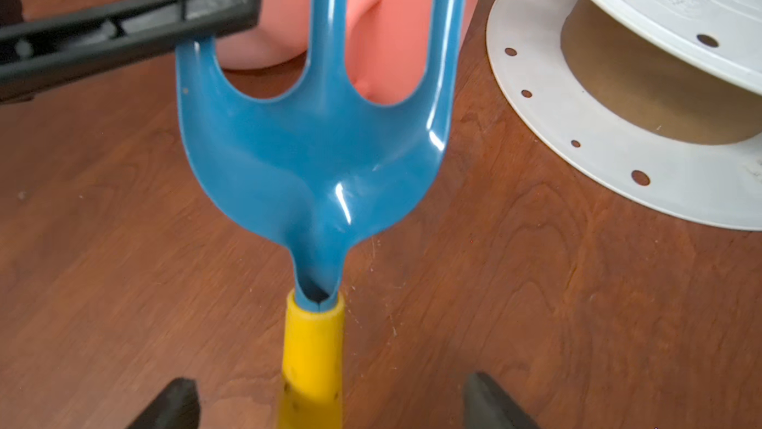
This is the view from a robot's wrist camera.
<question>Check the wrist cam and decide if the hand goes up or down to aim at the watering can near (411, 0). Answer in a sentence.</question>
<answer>As shown by the wrist cam, the gripper reaches the watering can near (411, 0) in aim by moving up.</answer>
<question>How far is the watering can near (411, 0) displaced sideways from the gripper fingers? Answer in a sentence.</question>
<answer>The side offset from the fingertips to the watering can near (411, 0) works out to 4.5 centimetres to the right.</answer>
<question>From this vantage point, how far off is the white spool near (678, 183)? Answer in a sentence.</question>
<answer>From where the picture was taken, the white spool near (678, 183) is about 26.7 centimetres away.</answer>
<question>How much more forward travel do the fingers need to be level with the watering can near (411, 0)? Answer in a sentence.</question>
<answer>In the gripper's forward direction, the gap from the tips to the watering can near (411, 0) measures 18.5 centimetres.</answer>
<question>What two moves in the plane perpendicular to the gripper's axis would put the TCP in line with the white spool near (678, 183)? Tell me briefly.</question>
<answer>You'd move 24.8 centimetres to the right and 2.8 centimetres down.</answer>
